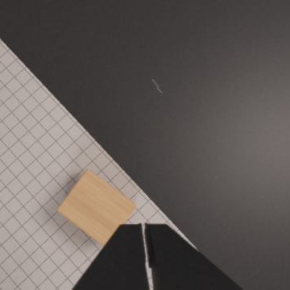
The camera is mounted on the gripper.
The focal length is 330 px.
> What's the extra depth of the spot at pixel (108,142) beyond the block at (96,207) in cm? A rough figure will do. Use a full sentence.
Taking the block at (96,207) as the reference, the spot at pixel (108,142) is farther away by 3 centimetres.
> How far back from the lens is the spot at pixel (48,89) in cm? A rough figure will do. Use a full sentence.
The picture puts the spot at pixel (48,89) at a depth of 25 centimetres.
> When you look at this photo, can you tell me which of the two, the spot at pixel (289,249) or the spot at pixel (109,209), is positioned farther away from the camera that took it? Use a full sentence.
Of the spot at pixel (289,249) and the spot at pixel (109,209), the one with the larger depth is the spot at pixel (289,249).
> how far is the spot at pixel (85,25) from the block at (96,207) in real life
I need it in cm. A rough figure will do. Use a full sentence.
Between the block at (96,207) and the spot at pixel (85,25), the distance is 14 centimetres.
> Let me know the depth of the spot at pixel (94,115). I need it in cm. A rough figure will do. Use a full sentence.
The camera sees the spot at pixel (94,115) at a depth of 25 centimetres.
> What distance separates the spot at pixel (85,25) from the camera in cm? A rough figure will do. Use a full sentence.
The picture puts the spot at pixel (85,25) at a depth of 26 centimetres.
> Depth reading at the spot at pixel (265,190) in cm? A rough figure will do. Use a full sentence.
Seen from the camera, the spot at pixel (265,190) lies at a depth of 25 centimetres.
